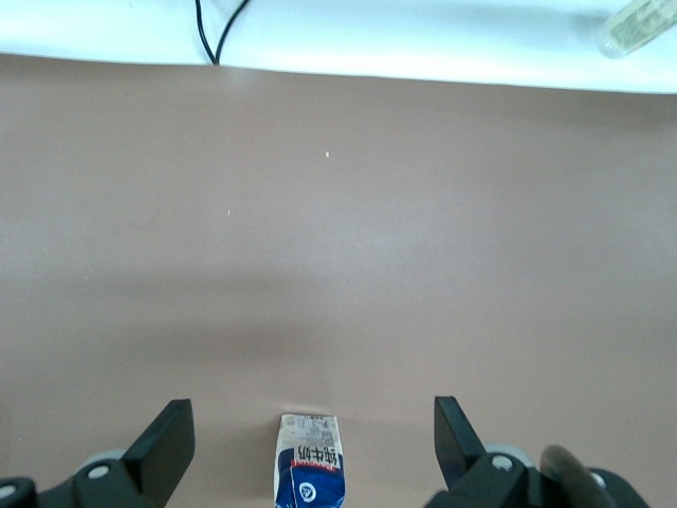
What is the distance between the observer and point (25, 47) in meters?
0.54

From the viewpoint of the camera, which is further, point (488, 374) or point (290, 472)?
point (488, 374)

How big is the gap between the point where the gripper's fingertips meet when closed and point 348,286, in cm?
40.7

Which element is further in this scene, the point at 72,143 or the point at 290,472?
the point at 72,143

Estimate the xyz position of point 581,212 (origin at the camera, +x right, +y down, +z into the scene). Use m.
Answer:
(0.357, -0.065, 0.604)

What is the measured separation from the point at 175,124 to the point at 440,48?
388mm

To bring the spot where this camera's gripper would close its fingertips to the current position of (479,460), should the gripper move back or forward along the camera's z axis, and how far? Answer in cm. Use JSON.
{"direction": "back", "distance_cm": 5.5}

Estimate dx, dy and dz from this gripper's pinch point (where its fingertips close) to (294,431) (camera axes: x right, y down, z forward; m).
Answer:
(-0.047, 0.160, 0.348)

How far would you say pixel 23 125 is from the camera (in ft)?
1.75

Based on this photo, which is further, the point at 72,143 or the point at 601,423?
the point at 601,423

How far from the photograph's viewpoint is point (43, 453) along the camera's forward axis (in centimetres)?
52.9

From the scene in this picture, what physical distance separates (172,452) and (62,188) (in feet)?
1.76

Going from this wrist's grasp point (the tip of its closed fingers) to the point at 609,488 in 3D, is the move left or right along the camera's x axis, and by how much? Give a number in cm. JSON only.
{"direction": "right", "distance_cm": 7.1}

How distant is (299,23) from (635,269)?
0.61 m

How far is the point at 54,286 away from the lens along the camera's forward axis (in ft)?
1.75

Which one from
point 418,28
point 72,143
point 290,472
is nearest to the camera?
point 290,472

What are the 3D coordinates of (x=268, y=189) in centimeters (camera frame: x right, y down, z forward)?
(-10.0, -9.0, 56.2)

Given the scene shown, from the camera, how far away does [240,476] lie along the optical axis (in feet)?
1.81

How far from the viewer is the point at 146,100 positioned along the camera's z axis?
0.55m

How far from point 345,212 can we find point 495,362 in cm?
30.6

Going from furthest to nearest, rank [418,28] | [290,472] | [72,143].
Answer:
[418,28], [72,143], [290,472]

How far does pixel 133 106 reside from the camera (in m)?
0.55

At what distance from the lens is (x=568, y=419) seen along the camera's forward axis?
598 millimetres

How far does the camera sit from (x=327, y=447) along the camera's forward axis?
0.47 metres

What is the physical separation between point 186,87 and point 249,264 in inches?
10.06

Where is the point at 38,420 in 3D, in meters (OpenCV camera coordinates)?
(-0.394, 0.215, 0.529)

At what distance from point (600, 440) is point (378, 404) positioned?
341 mm
